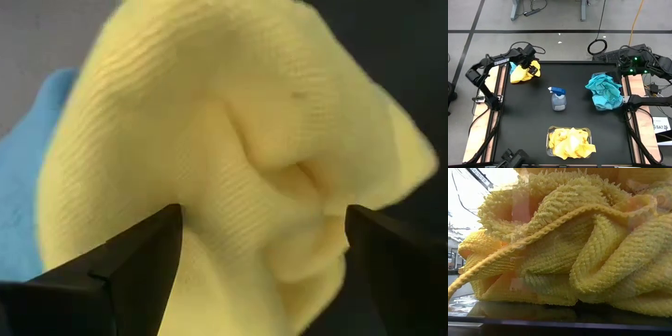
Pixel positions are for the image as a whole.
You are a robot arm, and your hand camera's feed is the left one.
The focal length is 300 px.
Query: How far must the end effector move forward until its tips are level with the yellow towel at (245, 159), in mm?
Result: Approximately 5 millimetres.
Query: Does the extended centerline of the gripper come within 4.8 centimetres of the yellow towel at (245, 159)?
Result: Yes
